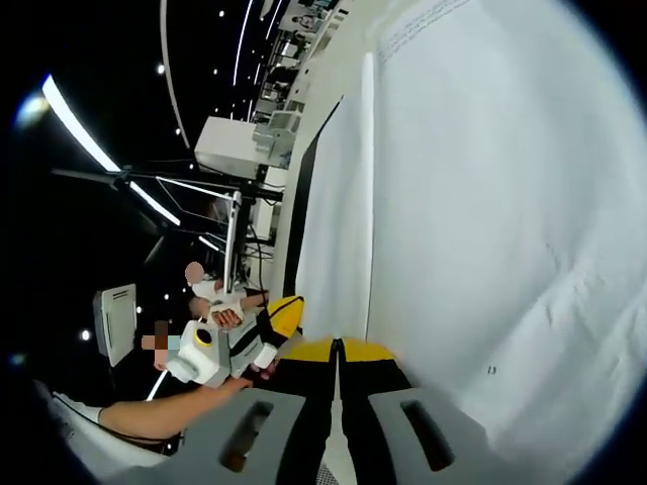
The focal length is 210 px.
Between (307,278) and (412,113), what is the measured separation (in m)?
0.196

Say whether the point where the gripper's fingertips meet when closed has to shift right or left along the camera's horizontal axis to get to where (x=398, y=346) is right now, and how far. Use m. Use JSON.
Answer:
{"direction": "right", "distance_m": 0.027}

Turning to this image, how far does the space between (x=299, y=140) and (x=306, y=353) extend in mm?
566

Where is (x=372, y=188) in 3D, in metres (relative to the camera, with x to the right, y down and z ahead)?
(0.025, -0.037, 0.129)

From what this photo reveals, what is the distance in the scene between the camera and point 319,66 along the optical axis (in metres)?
0.592

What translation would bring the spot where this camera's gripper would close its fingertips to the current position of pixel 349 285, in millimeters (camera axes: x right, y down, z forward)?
(8, -35, 20)

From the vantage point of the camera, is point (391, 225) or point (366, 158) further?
point (366, 158)

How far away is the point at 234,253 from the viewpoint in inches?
20.45

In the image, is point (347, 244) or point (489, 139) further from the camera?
point (347, 244)

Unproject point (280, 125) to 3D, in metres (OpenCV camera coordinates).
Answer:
(-0.803, -1.879, 2.858)

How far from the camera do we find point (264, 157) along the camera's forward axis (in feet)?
12.472

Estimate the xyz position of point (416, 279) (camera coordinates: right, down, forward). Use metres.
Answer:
(0.036, 0.014, 0.085)

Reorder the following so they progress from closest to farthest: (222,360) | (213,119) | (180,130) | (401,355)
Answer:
(401,355) < (222,360) < (180,130) < (213,119)

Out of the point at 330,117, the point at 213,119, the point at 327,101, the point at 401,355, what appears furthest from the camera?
the point at 213,119

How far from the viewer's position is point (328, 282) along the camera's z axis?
182 mm

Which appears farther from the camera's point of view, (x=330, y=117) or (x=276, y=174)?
(x=276, y=174)

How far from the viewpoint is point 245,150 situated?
371.4cm

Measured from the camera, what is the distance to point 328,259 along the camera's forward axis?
190mm

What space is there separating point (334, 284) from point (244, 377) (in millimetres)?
189

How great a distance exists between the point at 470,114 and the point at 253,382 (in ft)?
1.070

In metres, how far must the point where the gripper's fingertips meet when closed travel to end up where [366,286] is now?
0.042

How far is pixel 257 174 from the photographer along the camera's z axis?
4.158 metres

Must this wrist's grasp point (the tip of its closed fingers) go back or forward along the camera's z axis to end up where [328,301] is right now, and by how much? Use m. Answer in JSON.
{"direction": "forward", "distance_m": 0.050}

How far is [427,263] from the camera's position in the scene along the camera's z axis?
0.080 meters

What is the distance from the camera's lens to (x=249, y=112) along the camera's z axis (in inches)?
166.97

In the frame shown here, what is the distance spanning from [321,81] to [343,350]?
0.618m

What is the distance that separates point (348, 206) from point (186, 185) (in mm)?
493
